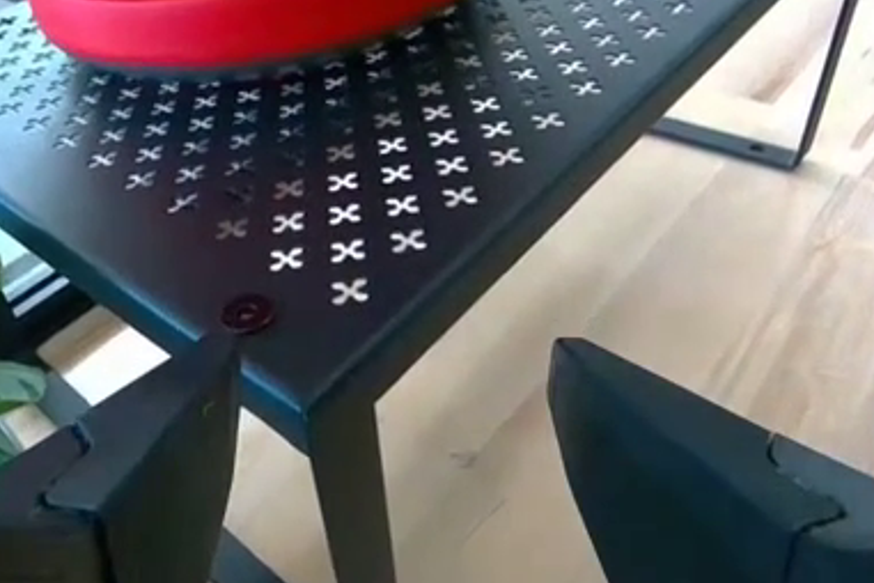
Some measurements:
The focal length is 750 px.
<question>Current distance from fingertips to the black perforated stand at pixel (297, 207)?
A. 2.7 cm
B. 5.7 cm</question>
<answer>B</answer>
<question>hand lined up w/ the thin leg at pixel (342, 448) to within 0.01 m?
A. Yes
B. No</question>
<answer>B</answer>
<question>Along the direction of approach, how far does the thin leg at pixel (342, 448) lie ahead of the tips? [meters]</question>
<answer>0.011 m</answer>
